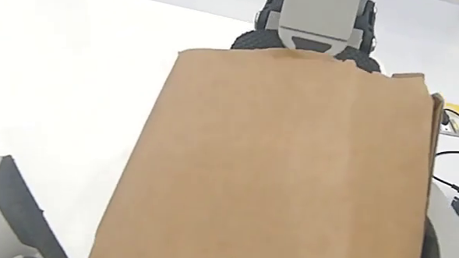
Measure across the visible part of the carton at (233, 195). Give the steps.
Actual size ≈ 7.5 cm
Edge pixels: (124, 170), (423, 240)
Apparent size = sqrt((423 - 124)^2 + (240 - 170)^2) = 307 px
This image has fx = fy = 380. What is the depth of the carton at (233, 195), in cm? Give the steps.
Distance = focal length * actual size / apparent size = 380 * 7.5 / 307 = 9.3 cm
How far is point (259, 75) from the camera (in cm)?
10.9
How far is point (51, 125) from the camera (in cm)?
34.4
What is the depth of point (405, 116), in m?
0.10
